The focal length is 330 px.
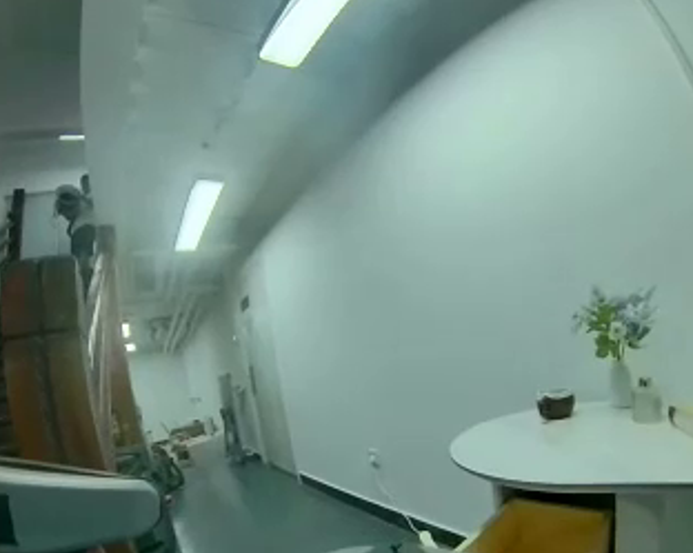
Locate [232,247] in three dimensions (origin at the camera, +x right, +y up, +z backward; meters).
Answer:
(-1.148, 0.315, -3.476)

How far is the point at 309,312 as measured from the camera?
7.609 feet

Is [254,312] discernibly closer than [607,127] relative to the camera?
No

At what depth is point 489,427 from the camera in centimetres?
75.2

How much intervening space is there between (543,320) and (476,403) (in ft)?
1.392

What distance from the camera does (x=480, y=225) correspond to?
1.209 metres

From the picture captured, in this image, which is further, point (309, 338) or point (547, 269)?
point (309, 338)

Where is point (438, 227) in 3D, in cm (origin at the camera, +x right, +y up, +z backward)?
(37.0, 20.9, -138.1)

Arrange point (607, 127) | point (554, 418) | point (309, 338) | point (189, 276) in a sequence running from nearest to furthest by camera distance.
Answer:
1. point (554, 418)
2. point (607, 127)
3. point (309, 338)
4. point (189, 276)

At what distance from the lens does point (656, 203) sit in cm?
71.9

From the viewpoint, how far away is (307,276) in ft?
7.717

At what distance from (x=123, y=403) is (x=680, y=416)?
9.550 feet

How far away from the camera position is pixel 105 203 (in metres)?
2.510

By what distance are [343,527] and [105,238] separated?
275.3 centimetres

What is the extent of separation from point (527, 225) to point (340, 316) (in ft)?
3.941

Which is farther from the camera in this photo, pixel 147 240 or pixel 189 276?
pixel 189 276

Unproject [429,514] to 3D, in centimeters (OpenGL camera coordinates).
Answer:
(39.1, -114.5, -132.0)

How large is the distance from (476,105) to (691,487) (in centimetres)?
137.1

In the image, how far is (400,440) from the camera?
1513 mm

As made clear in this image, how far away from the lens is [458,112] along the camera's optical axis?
1.324 m

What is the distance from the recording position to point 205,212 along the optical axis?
2.558m

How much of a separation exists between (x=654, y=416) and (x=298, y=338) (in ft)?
7.348

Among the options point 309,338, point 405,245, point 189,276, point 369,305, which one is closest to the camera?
point 405,245
